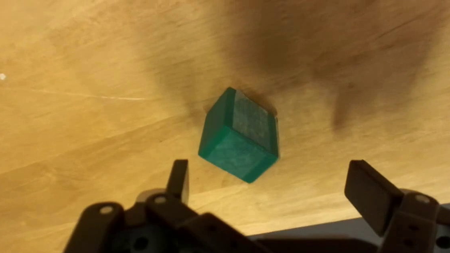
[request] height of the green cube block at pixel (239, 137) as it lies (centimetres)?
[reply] 4.2
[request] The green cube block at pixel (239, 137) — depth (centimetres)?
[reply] 15.1
